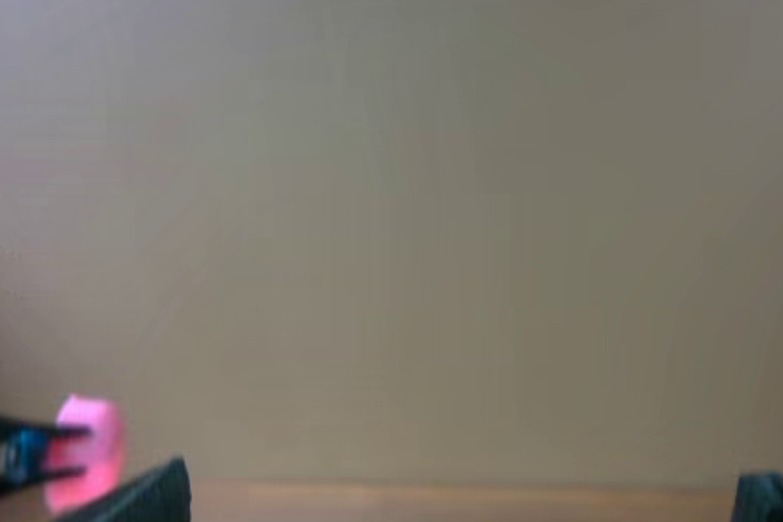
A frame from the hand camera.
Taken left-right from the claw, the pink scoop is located 0.250 m left.
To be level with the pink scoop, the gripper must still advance 0.225 m.
